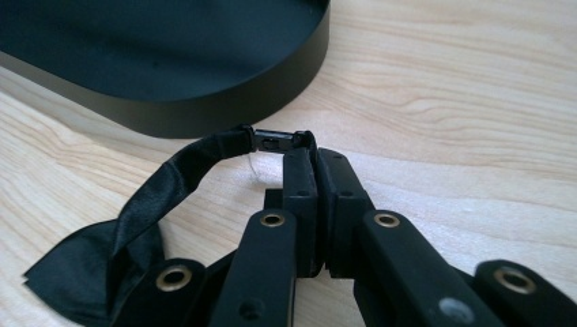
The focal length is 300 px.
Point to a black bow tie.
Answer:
(114, 245)

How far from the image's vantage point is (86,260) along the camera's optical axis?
0.103m

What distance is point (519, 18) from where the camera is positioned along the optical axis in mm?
176

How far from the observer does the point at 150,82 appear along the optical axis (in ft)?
0.566

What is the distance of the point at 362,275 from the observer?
0.246 feet

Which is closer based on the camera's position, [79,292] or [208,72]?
[79,292]

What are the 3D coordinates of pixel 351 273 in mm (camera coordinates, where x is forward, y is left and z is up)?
(82, -18, -30)

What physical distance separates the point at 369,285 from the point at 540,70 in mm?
162

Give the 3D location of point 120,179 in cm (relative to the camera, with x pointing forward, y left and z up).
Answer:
(14.4, 8.2, -0.8)

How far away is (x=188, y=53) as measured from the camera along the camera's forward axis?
0.596 feet

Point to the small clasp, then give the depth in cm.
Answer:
(272,142), 14.0 cm

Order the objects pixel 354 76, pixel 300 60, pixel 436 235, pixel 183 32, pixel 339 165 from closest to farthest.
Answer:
pixel 339 165
pixel 436 235
pixel 300 60
pixel 354 76
pixel 183 32

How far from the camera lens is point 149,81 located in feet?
0.567

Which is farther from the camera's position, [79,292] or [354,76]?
[354,76]

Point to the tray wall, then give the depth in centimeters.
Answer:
(204, 108), 13.0 centimeters

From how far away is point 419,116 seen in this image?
14.7cm

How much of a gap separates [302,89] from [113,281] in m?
0.120

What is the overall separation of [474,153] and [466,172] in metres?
0.011

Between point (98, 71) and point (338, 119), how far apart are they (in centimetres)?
14.9

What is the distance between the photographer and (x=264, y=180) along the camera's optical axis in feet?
0.450
